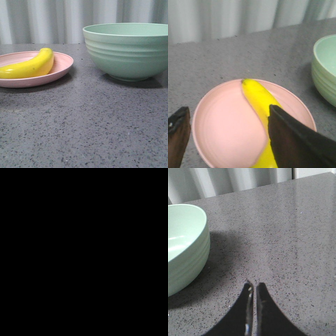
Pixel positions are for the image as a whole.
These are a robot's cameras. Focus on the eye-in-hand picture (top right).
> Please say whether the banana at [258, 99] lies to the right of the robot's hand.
Yes.
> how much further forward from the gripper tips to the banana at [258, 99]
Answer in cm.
I'd say 17.3 centimetres.
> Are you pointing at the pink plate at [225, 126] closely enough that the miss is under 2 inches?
No.
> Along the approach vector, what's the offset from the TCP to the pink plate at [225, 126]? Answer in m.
About 0.157 metres.
